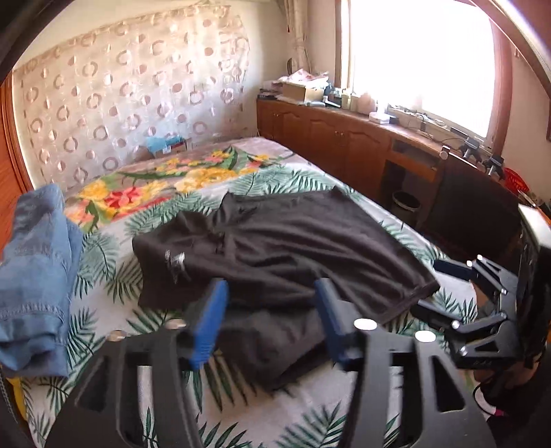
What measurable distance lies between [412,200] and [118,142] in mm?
2389

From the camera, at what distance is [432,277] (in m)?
0.206

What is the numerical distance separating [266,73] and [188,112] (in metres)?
0.872

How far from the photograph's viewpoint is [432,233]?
0.701m

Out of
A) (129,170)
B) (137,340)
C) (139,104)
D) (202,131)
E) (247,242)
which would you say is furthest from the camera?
(202,131)

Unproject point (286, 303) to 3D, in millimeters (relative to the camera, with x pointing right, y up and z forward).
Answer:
(15, -68, 197)

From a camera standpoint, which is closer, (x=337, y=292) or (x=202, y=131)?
(x=337, y=292)

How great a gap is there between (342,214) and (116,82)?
1954 millimetres

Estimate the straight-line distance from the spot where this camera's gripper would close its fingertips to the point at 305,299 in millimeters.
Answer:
81

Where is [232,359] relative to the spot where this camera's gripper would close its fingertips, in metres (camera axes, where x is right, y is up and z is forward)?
(-0.034, -0.077, 0.031)

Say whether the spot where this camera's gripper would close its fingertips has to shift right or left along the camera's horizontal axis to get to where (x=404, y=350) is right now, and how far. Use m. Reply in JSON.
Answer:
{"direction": "right", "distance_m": 0.049}

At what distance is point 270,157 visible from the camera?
114.2cm

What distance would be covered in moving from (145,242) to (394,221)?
365mm

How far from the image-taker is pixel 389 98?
4.027 feet

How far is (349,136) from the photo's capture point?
128.3cm

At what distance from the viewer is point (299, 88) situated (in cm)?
145.3

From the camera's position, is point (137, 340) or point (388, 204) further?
point (388, 204)

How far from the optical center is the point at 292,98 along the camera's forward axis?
5.109 feet

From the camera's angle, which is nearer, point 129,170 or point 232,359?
point 232,359

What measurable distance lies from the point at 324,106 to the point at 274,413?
180.7 cm

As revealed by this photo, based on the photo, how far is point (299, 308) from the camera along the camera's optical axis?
0.196 metres

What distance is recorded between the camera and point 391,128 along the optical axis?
1.054 meters

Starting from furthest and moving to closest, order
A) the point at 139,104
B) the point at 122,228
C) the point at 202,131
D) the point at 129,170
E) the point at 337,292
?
the point at 202,131 > the point at 139,104 > the point at 129,170 > the point at 122,228 > the point at 337,292

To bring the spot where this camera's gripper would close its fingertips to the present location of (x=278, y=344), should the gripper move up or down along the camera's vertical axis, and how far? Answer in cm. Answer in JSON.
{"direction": "down", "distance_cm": 6.4}

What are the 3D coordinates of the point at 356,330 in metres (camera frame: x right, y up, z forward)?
(0.032, -0.037, 0.070)

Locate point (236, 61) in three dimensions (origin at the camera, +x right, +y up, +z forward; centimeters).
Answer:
(-31.4, 158.4, 149.2)

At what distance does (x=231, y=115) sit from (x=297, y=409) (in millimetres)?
2132
